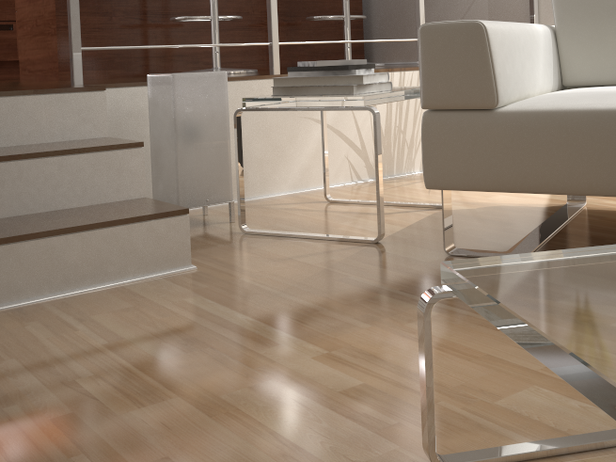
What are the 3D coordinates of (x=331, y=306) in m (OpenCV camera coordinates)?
(0.05, 0.15, 1.73)

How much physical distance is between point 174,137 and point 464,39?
103 cm

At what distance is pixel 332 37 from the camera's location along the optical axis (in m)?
4.70

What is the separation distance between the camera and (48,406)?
1320mm

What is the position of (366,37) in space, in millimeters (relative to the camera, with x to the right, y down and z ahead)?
(356, -1179, 4935)

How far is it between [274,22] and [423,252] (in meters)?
1.27

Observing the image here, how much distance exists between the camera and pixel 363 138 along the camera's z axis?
331 cm

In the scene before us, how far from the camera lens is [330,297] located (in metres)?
1.79

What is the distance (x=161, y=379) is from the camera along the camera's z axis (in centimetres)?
140

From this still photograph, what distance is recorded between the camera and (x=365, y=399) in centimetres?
128

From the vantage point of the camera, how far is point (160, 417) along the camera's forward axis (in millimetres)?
1261

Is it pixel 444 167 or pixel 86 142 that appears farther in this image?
pixel 86 142

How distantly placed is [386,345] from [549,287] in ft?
2.04

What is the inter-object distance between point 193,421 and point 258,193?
1860 millimetres

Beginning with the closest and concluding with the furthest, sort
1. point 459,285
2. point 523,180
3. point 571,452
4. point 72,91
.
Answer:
point 459,285, point 571,452, point 523,180, point 72,91

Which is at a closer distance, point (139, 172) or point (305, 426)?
point (305, 426)

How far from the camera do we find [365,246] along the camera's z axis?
2.23 metres

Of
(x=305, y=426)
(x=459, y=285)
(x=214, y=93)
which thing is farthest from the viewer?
(x=214, y=93)

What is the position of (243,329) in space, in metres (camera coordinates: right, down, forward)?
(-0.12, 0.18, 1.62)

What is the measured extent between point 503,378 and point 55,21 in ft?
10.2

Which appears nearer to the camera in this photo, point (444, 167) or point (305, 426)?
point (305, 426)

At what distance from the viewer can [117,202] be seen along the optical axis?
2.20 meters

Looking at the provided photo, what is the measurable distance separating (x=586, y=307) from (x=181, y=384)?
2.43 ft
